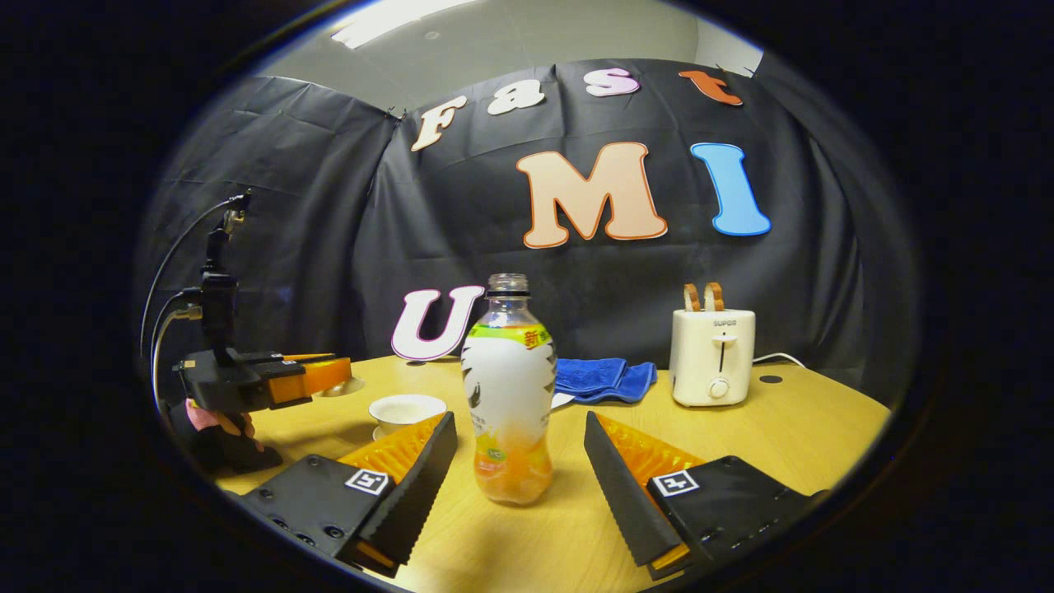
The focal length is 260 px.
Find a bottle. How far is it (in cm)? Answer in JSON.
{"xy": [510, 395], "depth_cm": 16.1}
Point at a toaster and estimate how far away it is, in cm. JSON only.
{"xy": [711, 357], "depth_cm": 32.7}
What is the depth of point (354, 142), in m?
0.84
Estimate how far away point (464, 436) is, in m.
0.31
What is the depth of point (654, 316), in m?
0.59
